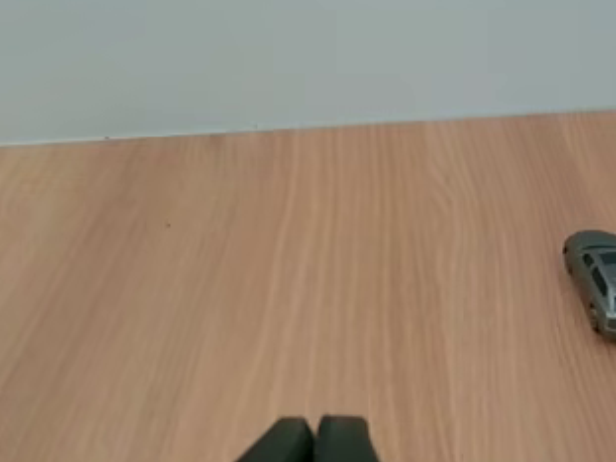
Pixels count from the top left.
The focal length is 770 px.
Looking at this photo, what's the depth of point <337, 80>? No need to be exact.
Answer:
0.48 m
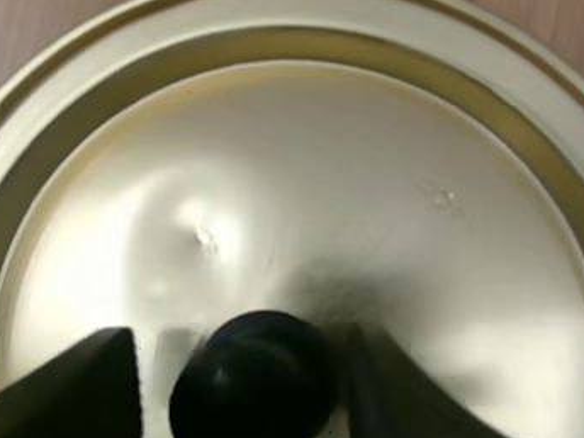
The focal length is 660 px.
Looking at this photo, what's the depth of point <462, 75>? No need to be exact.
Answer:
0.13 m
